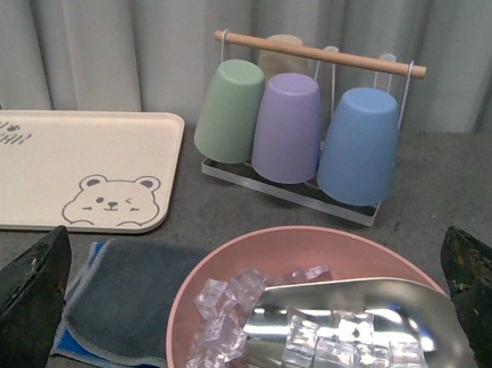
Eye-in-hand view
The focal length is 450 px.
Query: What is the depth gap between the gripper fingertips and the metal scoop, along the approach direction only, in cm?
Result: 12.7cm ahead.
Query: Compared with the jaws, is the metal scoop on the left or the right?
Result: Pretty sure it's right.
